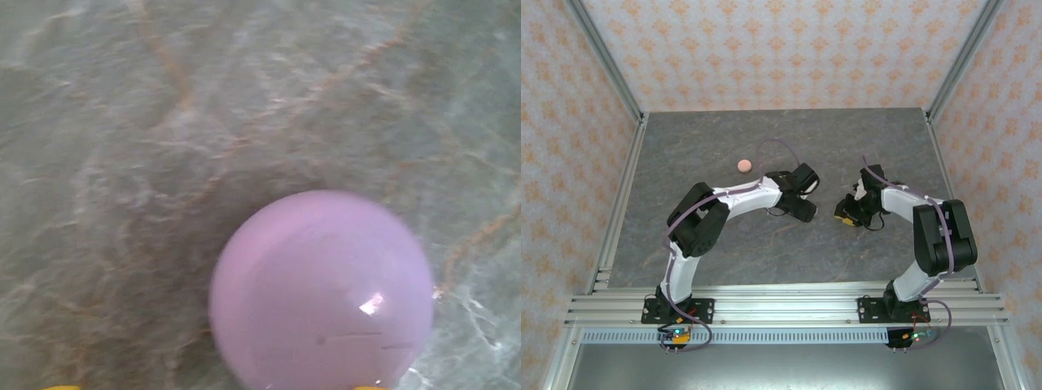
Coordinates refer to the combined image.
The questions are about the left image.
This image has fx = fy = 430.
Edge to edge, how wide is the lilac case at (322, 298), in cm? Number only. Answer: 4.9
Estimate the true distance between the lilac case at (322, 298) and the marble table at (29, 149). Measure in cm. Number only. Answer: 7.3
